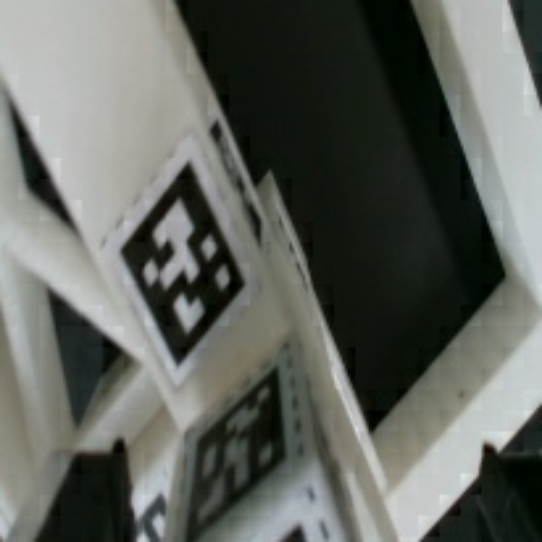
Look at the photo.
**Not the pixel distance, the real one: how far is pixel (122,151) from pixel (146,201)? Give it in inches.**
0.3in

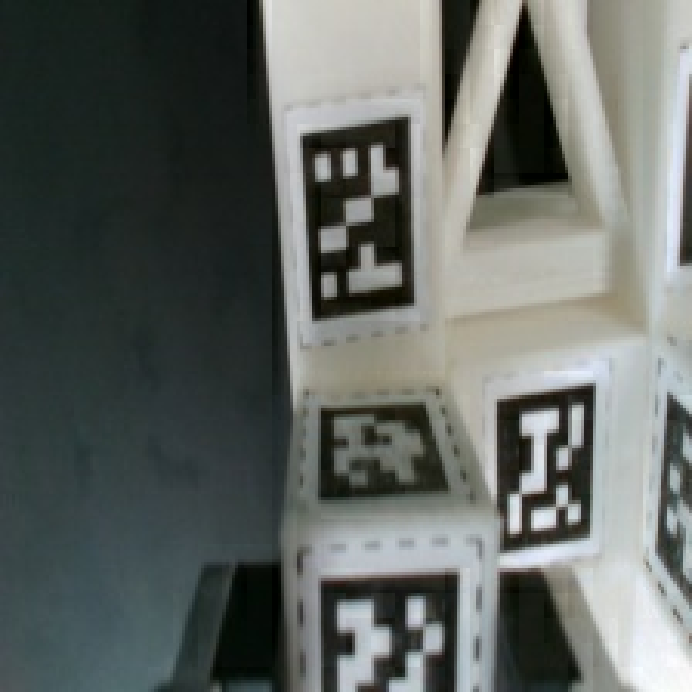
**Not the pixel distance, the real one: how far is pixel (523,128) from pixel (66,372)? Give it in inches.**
7.4in

